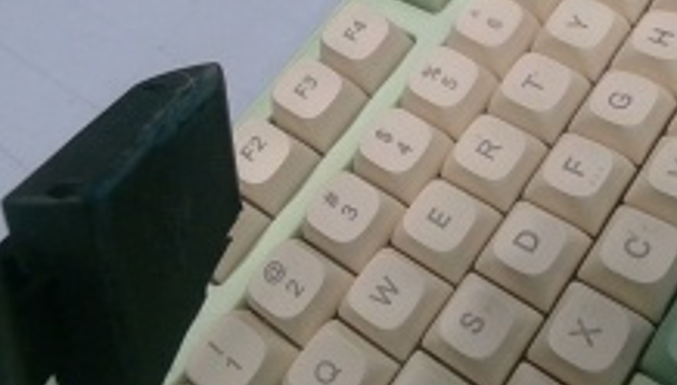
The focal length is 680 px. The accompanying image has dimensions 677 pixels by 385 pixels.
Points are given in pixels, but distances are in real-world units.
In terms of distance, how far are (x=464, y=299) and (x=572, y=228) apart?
0.085ft

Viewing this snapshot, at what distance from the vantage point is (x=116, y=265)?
7.7cm

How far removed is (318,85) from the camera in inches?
6.37

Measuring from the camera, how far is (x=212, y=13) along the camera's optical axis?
25.2 centimetres

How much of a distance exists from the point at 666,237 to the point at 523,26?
0.061 meters

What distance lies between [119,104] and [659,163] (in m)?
0.099

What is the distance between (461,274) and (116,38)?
0.184 meters

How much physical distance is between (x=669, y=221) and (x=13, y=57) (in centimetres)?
25.6

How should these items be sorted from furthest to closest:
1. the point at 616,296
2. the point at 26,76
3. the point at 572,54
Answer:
the point at 26,76 → the point at 572,54 → the point at 616,296

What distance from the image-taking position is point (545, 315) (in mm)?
128

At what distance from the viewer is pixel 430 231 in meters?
0.140

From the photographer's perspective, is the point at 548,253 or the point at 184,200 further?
the point at 548,253

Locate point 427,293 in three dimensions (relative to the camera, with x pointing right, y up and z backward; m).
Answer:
(0.018, -0.020, -0.135)

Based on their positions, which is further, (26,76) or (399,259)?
(26,76)

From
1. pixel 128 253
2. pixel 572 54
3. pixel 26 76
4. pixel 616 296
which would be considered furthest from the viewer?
pixel 26 76

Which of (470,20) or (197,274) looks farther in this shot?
(470,20)

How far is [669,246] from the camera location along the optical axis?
4.68 inches

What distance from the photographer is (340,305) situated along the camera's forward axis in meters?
0.145

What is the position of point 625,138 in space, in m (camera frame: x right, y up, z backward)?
(0.060, 0.011, -0.133)

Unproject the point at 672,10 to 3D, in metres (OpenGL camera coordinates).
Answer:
(0.077, 0.042, -0.144)

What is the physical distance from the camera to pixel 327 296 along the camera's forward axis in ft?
0.468

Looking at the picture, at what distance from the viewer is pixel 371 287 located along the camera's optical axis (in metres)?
0.139

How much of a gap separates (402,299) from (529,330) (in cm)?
2.6
